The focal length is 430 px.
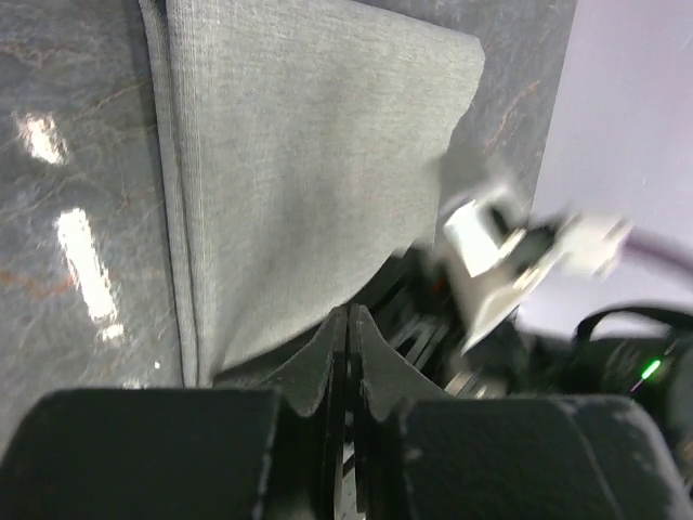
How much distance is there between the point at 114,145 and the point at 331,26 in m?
0.133

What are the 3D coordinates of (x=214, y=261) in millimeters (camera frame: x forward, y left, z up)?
(220, 72, 0)

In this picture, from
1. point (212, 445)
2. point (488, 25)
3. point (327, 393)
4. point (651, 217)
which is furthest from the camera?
point (651, 217)

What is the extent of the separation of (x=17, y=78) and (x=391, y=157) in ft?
0.740

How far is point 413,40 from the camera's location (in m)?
0.287

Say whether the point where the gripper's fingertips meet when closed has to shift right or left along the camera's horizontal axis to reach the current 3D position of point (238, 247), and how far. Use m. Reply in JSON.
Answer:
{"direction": "left", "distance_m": 0.060}

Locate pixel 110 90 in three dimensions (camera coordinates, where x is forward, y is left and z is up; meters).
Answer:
(0.162, 0.094, 0.066)

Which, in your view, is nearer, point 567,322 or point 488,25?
point 488,25

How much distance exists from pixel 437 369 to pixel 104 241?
0.496ft

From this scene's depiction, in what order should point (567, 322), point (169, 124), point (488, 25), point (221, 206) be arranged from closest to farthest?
point (169, 124), point (221, 206), point (488, 25), point (567, 322)

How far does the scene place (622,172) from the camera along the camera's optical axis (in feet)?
1.963

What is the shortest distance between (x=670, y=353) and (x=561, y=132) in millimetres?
547

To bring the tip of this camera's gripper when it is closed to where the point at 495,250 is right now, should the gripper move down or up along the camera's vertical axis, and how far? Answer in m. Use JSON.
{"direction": "up", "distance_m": 0.023}

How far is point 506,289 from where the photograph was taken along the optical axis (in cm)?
16.2

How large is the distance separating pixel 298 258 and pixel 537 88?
0.415m

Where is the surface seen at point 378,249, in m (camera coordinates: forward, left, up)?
(0.346, -0.021, 0.010)

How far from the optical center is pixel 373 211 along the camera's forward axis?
0.322 metres

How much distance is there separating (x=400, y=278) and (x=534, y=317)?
2.277ft

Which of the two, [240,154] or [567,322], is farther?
[567,322]

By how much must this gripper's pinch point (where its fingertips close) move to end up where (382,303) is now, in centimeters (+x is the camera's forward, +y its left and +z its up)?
(4.6, -1.5, -0.1)

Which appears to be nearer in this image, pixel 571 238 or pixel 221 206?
pixel 571 238

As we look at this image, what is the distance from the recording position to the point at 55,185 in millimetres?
158

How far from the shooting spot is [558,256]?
15.2cm

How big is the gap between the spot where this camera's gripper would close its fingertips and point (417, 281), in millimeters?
54

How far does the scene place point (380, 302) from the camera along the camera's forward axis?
0.195m

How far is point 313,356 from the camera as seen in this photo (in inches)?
3.85

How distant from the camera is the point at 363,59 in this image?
0.258 metres
